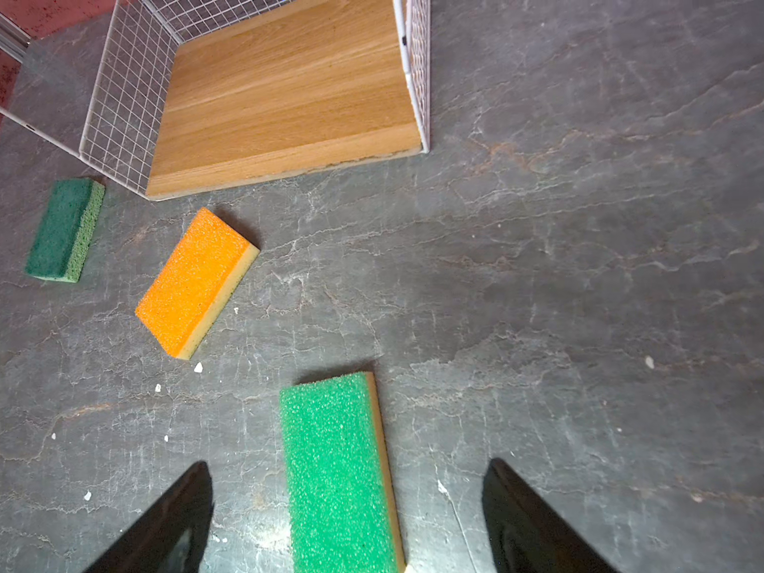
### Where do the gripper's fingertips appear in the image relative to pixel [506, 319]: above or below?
below

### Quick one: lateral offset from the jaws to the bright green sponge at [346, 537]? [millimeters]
4 millimeters right

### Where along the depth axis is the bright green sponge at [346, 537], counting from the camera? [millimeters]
209 millimeters

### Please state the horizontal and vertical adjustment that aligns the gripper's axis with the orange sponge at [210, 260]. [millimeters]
114 millimeters left and 25 millimeters down

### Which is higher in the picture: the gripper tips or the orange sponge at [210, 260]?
the orange sponge at [210, 260]

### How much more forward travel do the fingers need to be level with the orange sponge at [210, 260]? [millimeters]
218 millimeters

